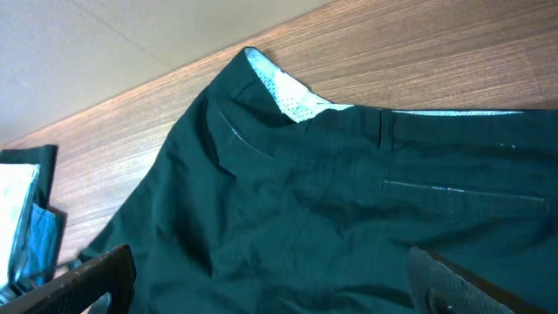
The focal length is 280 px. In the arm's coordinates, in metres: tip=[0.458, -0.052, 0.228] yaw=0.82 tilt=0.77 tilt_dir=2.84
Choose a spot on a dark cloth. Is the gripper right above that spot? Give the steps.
Dark cloth: pixel (277, 212)
Where the gripper would land: (361, 238)
Error right in the picture ≈ -0.097 m
Error up in the picture ≈ 0.029 m
Picture right, in the arm's axes = (cos(yaw), sin(yaw)) = (cos(0.82), sin(0.82)) = (0.682, 0.731)
Picture up, in the arm's axes = (-sin(yaw), cos(yaw)) = (-0.731, 0.682)
Move = error right × picture right + error up × picture up = -0.097 × (0.682, 0.731) + 0.029 × (-0.731, 0.682) = (-0.087, -0.051) m
Target = tip + move = (0.458, -0.052) + (-0.087, -0.051) = (0.371, -0.103) m
Length of the move = √((-0.087)² + (-0.051)²) = 0.101 m
Lined up (within 0.02 m)? 0.101 ≥ 0.02, so no
